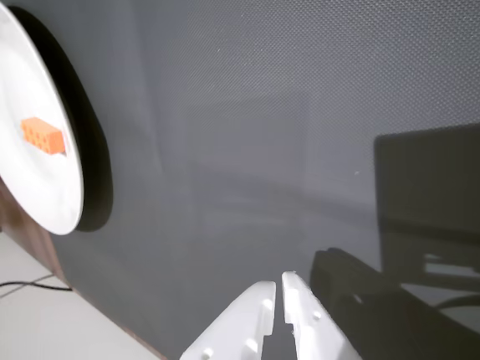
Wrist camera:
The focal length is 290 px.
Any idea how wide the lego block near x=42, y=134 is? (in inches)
0.8 inches
